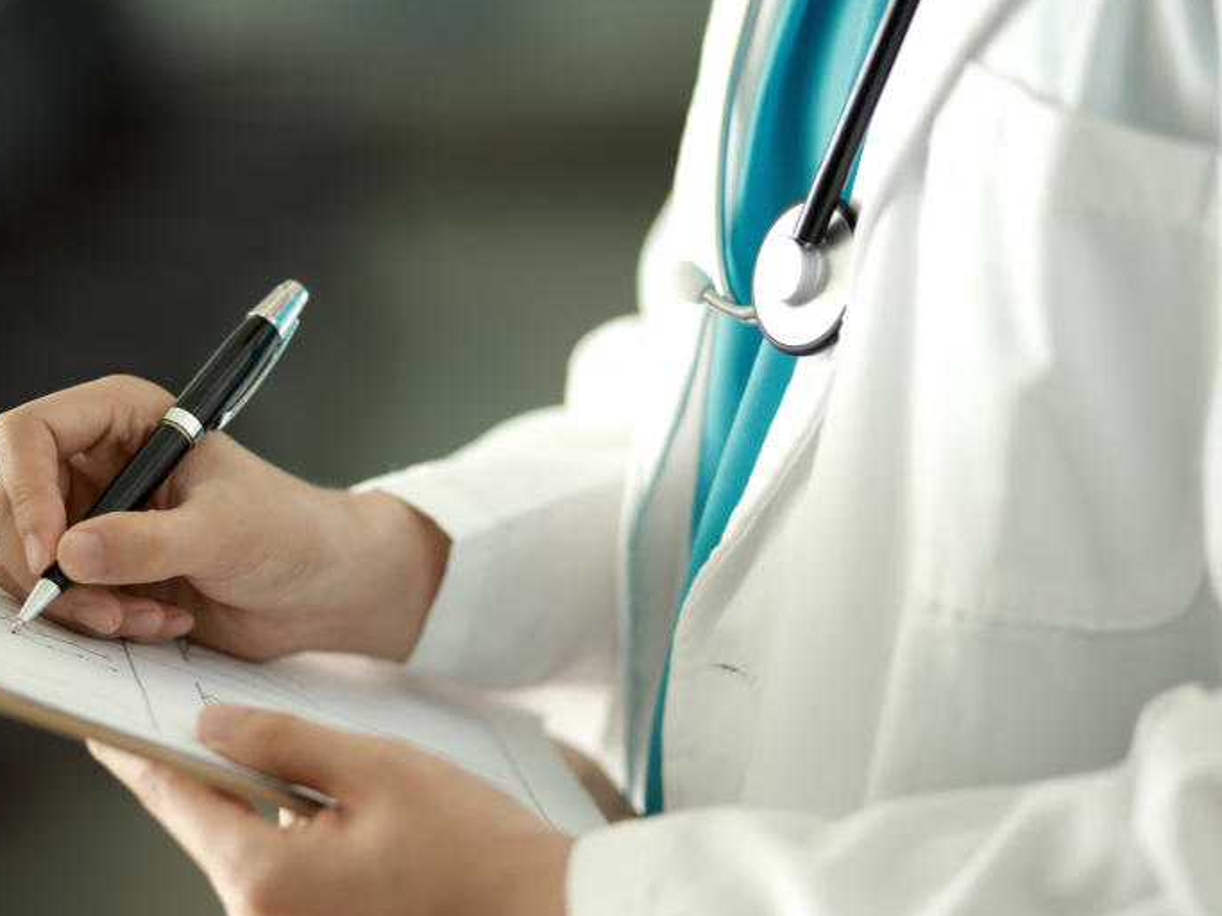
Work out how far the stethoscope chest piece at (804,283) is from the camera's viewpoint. 62.2 centimetres.
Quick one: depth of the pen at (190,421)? 67.3 centimetres.
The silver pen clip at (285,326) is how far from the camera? 70.8 centimetres.
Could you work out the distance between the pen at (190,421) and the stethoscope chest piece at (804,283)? 19.2 centimetres.
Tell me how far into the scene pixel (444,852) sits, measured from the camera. 55.4 centimetres.
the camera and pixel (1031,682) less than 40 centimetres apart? No.
